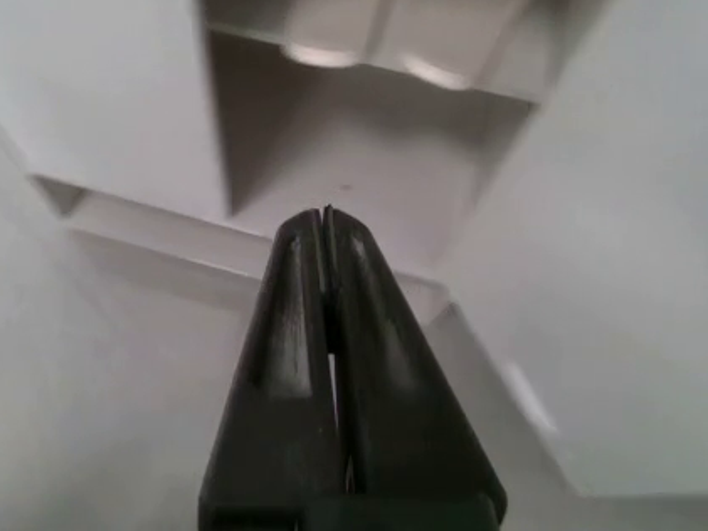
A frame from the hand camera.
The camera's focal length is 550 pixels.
Q1. The spot at column 426, row 49 is how far from the camera, in cm? Reply in plain English.
A1. That's 49.3 centimeters.

Q2. The spot at column 41, row 121 is how far from the camera, in cm? Reply in plain English.
A2. That's 56.6 centimeters.

Q3. The spot at column 274, row 74 is how far from the camera, in cm? Reply in plain English.
A3. That's 78.1 centimeters.

Q4. The spot at column 530, row 39 is how far from the camera, in cm? Reply in plain English.
A4. That's 53.4 centimeters.

Q5. The spot at column 528, row 194 is how far from the camera, in cm? Reply in plain English.
A5. That's 49.3 centimeters.

Q6. The spot at column 606, row 229 is how far from the camera, in cm? Reply in plain English.
A6. That's 43.5 centimeters.

Q7. Distance of the spot at column 649, row 125 from the lens, in cm? Reply in plain English.
A7. It's about 36.6 centimeters away.

Q8. What's the as-the-crow-flies distance from the spot at column 528, row 194 to the spot at column 426, row 49, in cm? Reply in plain English.
A8. Estimated: 15.4 centimeters.

